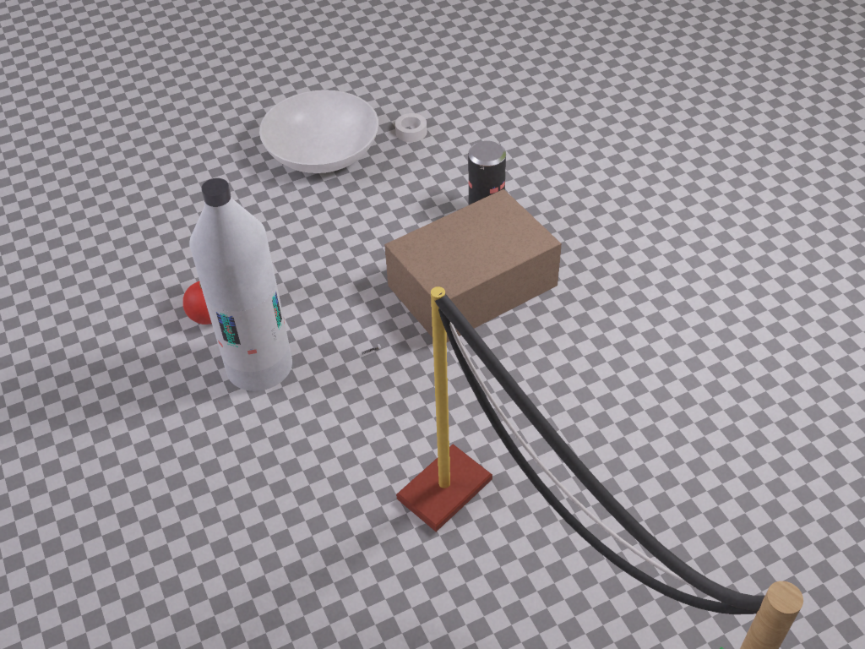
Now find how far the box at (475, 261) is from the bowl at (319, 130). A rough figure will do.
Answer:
It's about 46 cm.
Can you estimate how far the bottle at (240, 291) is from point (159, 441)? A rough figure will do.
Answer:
approx 24 cm
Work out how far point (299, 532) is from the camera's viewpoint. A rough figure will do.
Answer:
It's about 119 cm away.
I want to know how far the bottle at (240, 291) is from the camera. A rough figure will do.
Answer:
It's roughly 118 cm from the lens.
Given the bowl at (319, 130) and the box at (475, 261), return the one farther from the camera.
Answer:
The bowl lies farther out.
